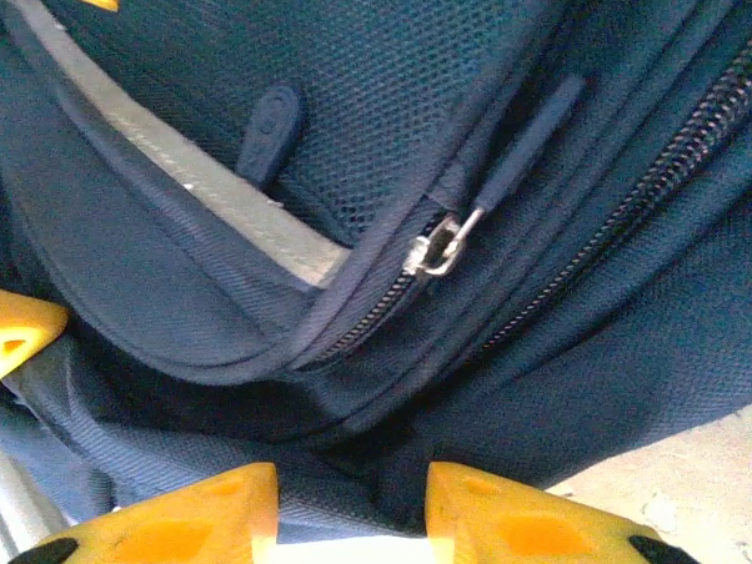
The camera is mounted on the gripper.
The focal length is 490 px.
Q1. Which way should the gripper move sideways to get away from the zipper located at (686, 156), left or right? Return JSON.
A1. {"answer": "left"}

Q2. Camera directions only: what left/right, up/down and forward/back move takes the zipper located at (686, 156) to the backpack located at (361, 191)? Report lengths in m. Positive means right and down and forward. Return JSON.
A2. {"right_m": -0.047, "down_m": 0.002, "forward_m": 0.014}

